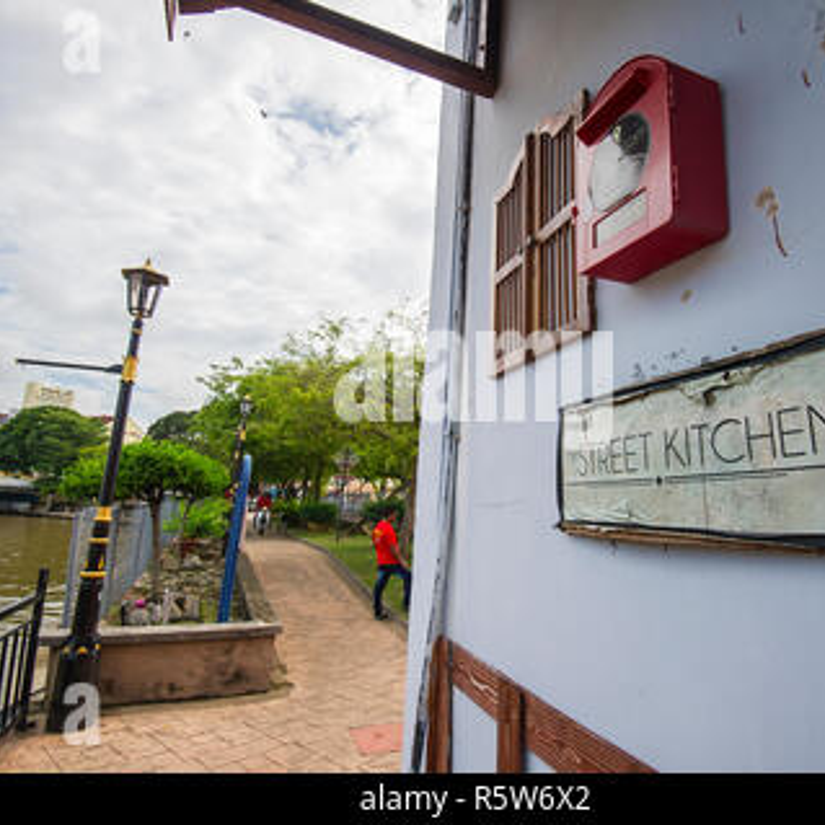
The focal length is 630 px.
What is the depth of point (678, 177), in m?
1.421
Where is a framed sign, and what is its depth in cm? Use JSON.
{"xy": [743, 453], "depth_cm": 132.6}
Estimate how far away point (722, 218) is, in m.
1.448
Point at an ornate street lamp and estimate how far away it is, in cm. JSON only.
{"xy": [99, 541], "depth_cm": 415.7}
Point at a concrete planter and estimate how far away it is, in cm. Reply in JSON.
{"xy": [187, 655], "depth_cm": 430.3}
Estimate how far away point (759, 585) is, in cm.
131.2
